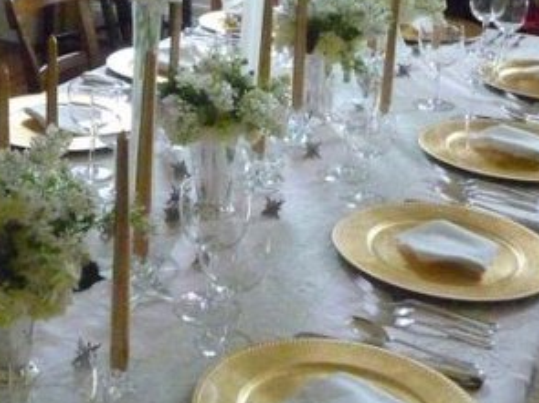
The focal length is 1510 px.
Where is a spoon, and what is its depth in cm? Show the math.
Location: (426, 354)
Endpoints: (349, 321), (483, 382)
Size in pixels = √((483 − 349)² + (382 − 321)²) = 147 px
Real size ≈ 17.1 cm
Distance from the camera = focal length × real size / size in pixels = 1510 × 17.1 / 147 = 175.7 cm
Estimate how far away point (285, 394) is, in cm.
169.4
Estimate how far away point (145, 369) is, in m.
1.75
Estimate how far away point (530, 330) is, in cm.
187.2
